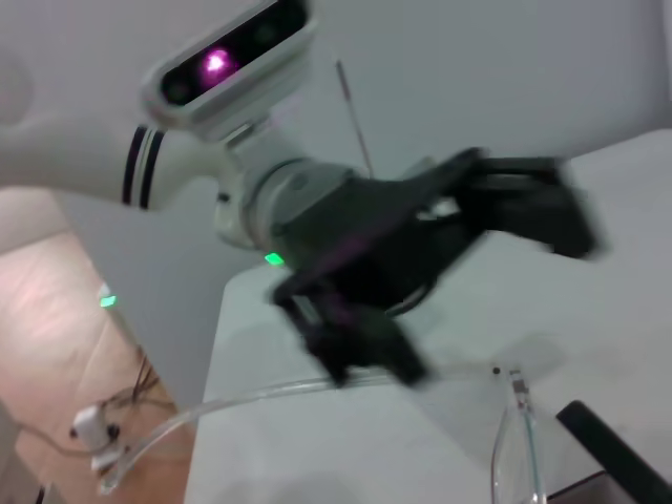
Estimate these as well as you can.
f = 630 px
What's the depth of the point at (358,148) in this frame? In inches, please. ~30.1 inches
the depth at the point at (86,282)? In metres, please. ~2.844 metres
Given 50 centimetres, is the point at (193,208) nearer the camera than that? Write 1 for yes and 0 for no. 0
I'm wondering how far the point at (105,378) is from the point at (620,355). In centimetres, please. ~190.9 centimetres
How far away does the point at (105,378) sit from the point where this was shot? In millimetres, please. ~2090 millimetres
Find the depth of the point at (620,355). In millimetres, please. ~488 millimetres
